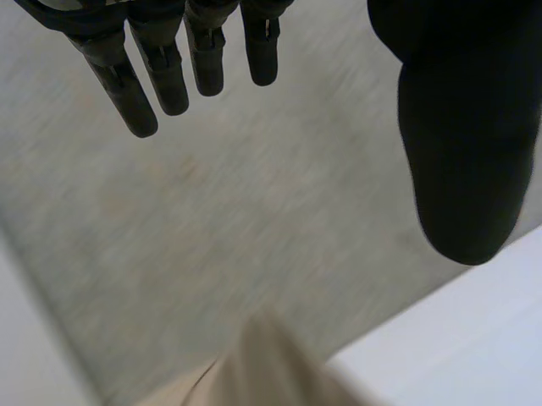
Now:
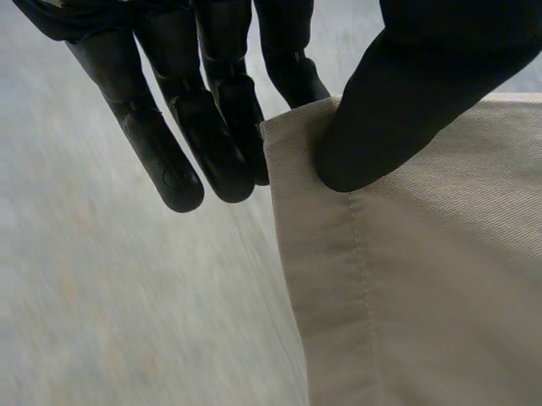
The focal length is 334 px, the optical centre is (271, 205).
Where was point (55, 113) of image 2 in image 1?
out of view
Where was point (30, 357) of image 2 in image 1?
[71, 171]
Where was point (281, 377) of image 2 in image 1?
[328, 170]
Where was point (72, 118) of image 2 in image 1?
out of view
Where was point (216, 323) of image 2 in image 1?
[250, 122]
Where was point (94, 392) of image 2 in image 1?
[141, 197]
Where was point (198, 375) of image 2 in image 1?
[240, 174]
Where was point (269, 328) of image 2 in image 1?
[310, 122]
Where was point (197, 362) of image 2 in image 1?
[237, 162]
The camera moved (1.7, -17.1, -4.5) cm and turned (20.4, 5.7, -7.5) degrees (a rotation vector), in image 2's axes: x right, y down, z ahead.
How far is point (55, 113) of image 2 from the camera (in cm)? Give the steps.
In image 1: out of view, so can't triangulate
Depth ≈ 68.3 cm
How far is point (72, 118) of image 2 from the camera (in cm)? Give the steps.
In image 1: out of view, so can't triangulate
Depth ≈ 68.7 cm
